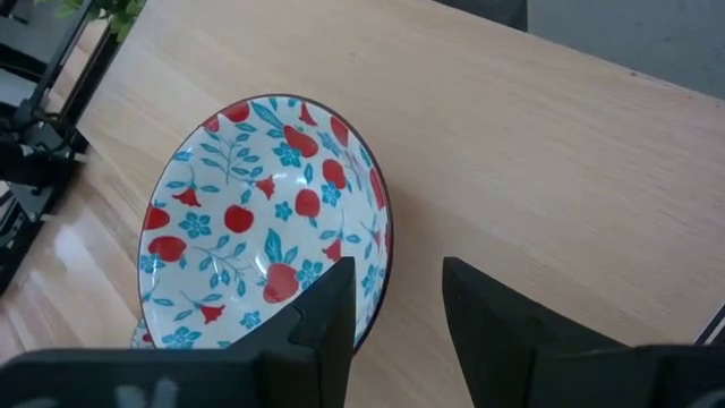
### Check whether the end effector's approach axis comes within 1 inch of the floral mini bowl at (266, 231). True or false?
False.

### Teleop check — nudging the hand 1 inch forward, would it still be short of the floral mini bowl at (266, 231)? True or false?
True.

